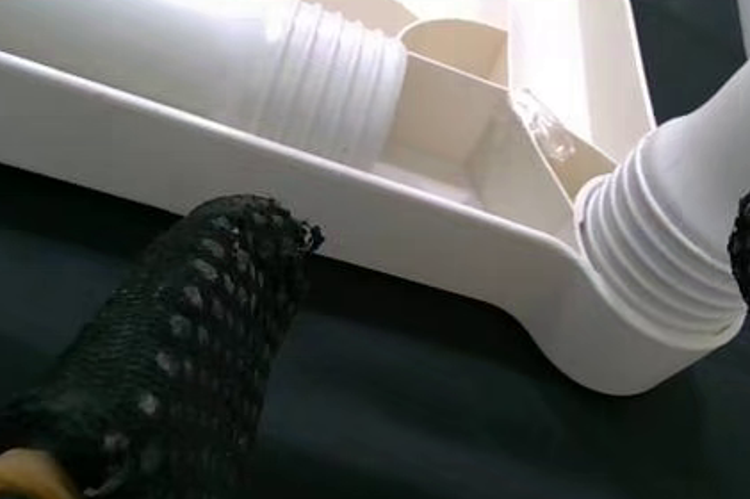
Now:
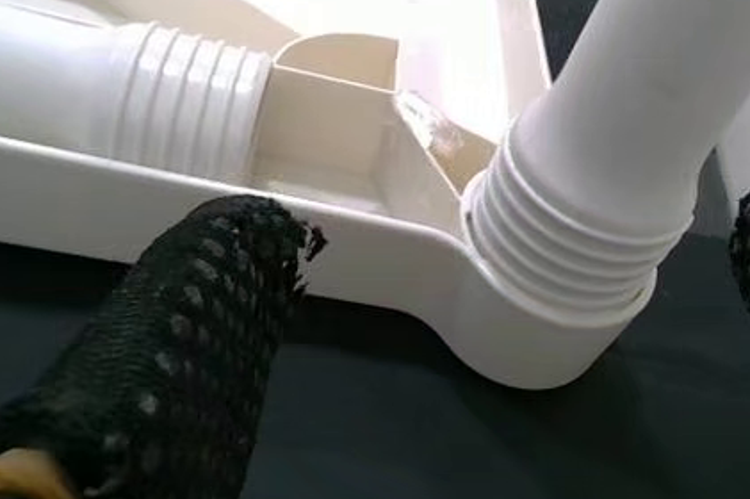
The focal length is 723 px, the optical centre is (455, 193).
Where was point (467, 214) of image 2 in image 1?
[580, 224]
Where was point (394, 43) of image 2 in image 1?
[504, 35]
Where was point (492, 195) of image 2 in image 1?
[615, 211]
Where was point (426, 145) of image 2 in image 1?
[540, 148]
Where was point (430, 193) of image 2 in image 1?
[538, 196]
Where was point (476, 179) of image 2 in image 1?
[587, 188]
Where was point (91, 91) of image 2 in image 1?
[242, 64]
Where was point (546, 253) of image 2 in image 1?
[665, 276]
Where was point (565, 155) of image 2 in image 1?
[703, 188]
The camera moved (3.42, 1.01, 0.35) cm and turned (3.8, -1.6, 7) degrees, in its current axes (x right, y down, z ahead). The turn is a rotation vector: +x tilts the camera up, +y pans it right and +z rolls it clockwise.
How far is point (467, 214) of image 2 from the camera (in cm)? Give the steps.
In image 1: (580, 224)
Lens distortion: small
Corrected for the turn = (580, 224) rotated by (-3.8, 1.6, -7) degrees = (607, 256)
Parallax in x = 607 - 467 = 140 px
Pixels from centre = 607 - 455 = 152 px
Depth = (focal length * move right - pixels from centre * move ahead) / parallax = (723 * 3.42 - 152 * 0.35) / 140 = (2472.66 - 53.2) / 140 = 2419.46 / 140 = 17.3 cm
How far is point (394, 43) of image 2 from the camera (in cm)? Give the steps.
In image 1: (504, 35)
Lens distortion: small
Corrected for the turn = (504, 35) rotated by (-3.8, 1.6, -7) degrees = (507, 78)
Parallax in x = 507 - 394 = 113 px
Pixels from centre = 507 - 455 = 52 px
Depth = (focal length * move right - pixels from centre * move ahead) / parallax = (723 * 3.42 - 52 * 0.35) / 113 = (2472.66 - 18.2) / 113 = 2454.46 / 113 = 21.7 cm
